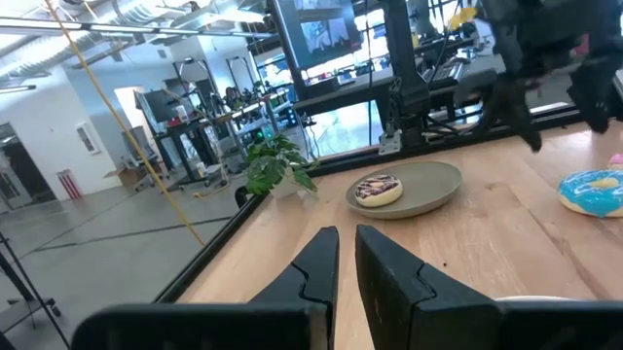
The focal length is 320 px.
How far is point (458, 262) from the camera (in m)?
0.356
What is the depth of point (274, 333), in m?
0.035
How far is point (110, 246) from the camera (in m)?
3.118
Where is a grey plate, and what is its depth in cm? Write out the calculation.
Position in the image: (431, 179)
Opposite edges: (349, 204), (462, 176)
Span in pixels = √((462 - 349)² + (204 - 176)²) = 116 px
Physical span ≈ 18.9 cm
Depth = focal length × physical span / span in pixels = 320 × 18.9 / 116 = 52.1 cm
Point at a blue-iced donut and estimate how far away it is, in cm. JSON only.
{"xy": [591, 189], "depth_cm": 36.4}
